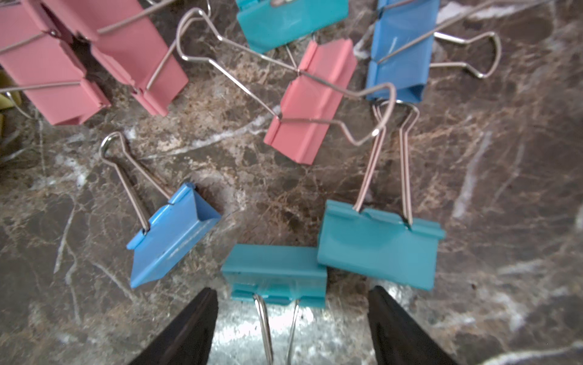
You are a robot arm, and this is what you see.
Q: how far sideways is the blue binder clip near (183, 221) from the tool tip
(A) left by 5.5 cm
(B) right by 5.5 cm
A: (A) left by 5.5 cm
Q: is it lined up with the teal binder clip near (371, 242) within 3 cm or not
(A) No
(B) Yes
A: (A) No
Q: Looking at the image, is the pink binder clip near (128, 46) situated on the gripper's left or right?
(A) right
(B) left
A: (B) left
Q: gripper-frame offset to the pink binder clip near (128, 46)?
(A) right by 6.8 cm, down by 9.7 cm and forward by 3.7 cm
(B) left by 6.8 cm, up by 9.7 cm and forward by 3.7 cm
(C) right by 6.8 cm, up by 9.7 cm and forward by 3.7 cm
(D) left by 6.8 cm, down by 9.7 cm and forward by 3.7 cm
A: (B) left by 6.8 cm, up by 9.7 cm and forward by 3.7 cm
